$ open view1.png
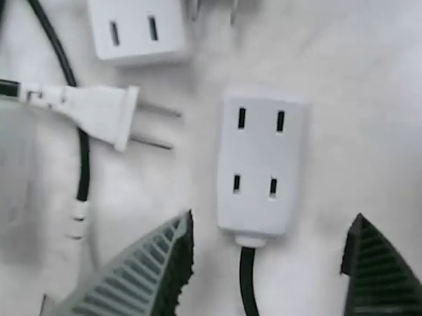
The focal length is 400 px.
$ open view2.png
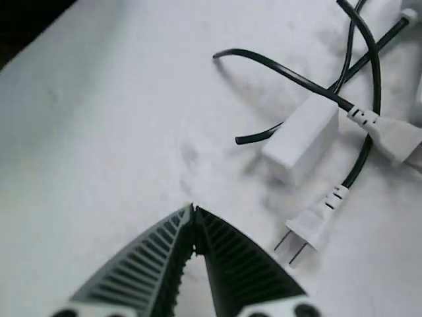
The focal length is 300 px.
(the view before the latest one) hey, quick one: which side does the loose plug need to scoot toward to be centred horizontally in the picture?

right

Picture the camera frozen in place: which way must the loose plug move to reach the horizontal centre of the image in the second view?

left

